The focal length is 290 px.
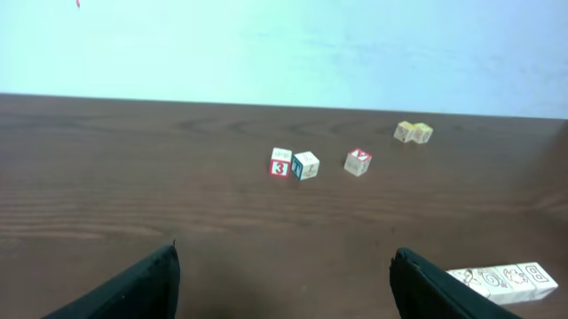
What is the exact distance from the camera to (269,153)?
0.483 meters

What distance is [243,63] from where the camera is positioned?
0.566m

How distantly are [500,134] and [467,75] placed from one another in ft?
0.536

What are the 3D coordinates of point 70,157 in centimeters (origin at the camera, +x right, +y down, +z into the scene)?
(-30.6, -0.4, 40.5)

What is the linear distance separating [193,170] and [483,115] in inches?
29.58

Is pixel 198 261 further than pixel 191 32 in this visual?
No

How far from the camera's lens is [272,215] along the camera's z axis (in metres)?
0.372

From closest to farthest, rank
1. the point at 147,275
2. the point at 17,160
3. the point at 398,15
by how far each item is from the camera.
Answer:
the point at 147,275 < the point at 17,160 < the point at 398,15

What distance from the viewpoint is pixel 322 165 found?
479 millimetres

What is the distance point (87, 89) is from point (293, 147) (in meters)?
0.407

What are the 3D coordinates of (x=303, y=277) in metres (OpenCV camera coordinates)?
(0.018, 0.126, 0.307)

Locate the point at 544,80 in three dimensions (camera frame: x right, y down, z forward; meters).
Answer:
(0.655, -0.203, 0.722)

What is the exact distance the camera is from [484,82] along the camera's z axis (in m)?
0.694

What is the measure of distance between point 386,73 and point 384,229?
15.48 inches

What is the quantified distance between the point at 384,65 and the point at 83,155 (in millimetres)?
584

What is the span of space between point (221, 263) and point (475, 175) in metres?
0.471

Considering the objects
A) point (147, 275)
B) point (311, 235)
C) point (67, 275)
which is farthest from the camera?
point (311, 235)

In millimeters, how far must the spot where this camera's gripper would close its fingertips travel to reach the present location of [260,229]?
263

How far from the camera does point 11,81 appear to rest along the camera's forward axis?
51.1cm

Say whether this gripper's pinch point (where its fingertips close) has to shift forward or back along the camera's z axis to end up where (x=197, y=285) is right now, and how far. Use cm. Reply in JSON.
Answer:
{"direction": "forward", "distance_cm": 18.7}

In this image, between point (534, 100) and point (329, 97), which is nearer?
point (329, 97)

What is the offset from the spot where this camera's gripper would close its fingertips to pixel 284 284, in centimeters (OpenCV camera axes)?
(-0.1, 9.6, 20.2)

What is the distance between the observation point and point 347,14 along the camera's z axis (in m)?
0.550

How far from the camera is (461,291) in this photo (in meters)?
0.065

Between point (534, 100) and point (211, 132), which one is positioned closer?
point (211, 132)

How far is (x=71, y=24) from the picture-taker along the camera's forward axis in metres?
0.478

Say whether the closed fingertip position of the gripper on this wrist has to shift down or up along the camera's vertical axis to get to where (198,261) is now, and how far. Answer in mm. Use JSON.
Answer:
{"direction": "down", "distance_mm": 74}
